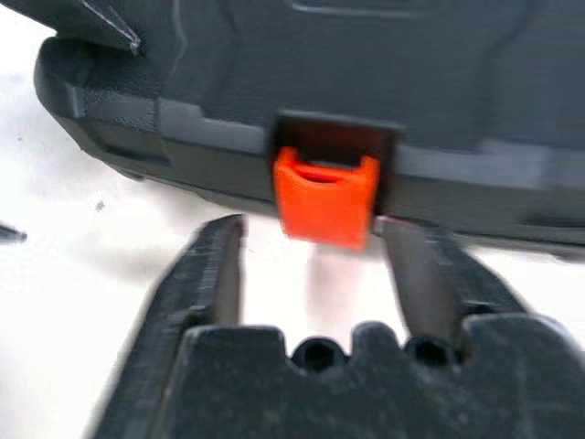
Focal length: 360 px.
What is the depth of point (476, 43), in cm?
11.1
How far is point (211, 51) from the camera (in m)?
0.12
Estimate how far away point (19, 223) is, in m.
0.17
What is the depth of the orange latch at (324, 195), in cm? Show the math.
Actual span ~ 3.1 cm
Edges: (275, 186), (372, 205)
Span in the image = sqrt((372 - 275)**2 + (205 - 186)**2) = 99 px
Depth = focal length * actual span / span in the image = 360 * 3.1 / 99 = 11.3 cm
